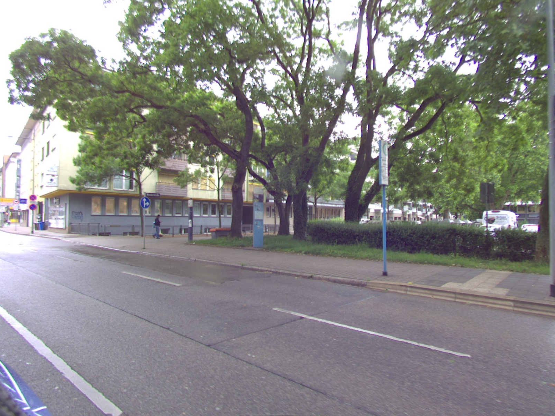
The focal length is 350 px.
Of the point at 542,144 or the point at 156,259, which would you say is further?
the point at 542,144

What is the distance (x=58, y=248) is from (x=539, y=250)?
21448 mm

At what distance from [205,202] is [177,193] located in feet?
17.6

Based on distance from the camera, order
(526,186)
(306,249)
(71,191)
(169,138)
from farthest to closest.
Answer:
(526,186) → (71,191) → (169,138) → (306,249)

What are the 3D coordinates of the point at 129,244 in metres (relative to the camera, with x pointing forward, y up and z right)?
(22.42, -2.26, -9.49)

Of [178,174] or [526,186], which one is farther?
[526,186]

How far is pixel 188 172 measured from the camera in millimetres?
33644

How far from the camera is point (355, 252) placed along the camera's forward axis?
13.0m

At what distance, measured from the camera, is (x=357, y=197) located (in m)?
20.9

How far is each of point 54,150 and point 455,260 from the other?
34621 millimetres

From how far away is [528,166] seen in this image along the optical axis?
149 ft

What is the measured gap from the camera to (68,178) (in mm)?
31160

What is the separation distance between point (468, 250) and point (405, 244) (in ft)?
7.45

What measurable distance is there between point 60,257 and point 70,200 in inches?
821

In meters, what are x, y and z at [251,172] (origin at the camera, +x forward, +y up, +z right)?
(22.27, 2.22, -1.65)

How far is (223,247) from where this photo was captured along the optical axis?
17.4m

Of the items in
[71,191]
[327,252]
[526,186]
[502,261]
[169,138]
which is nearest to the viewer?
[502,261]

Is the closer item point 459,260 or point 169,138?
point 459,260

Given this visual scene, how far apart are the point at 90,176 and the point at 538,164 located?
52.1 metres

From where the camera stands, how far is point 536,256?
441 inches

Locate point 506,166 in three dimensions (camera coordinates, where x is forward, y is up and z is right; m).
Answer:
(22.88, 2.69, 15.37)

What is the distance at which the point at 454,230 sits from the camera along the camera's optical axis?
513 inches

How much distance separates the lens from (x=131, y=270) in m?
10.5
